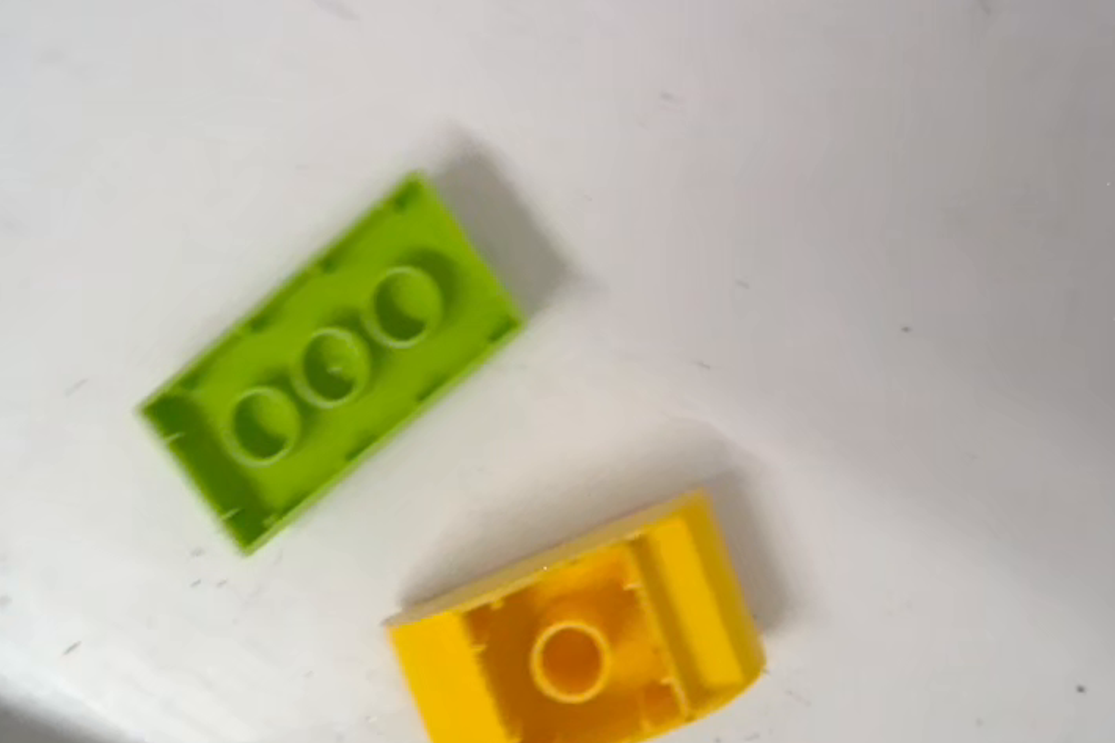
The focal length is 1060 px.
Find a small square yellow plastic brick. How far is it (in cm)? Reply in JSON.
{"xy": [594, 644], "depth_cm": 18.1}
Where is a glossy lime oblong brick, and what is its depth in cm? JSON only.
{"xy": [394, 310], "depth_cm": 18.6}
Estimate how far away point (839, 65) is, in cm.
18.6
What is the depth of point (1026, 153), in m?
0.186
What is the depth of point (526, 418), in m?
0.195
